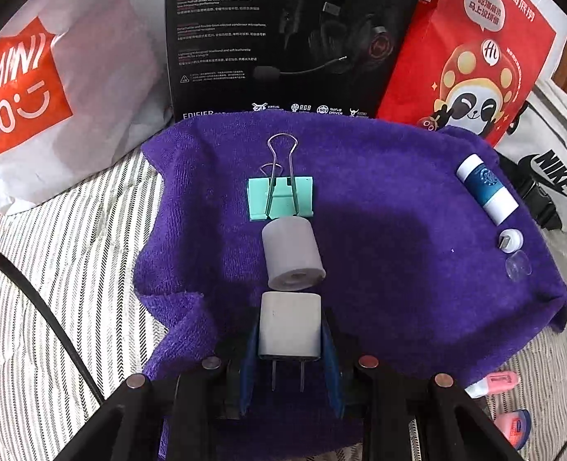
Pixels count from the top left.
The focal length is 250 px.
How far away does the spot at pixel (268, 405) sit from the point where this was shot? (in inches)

About 4.0 inches.

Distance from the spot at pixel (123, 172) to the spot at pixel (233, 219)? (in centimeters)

My estimate is 11.7 centimeters.

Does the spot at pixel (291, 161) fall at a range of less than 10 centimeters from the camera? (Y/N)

N.

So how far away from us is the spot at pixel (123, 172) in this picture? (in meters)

I'd estimate 0.182 meters.

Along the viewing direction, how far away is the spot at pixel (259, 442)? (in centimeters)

The spot at pixel (259, 442) sits about 8.8 centimeters away.

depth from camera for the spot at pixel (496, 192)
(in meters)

Depth: 0.185 meters.

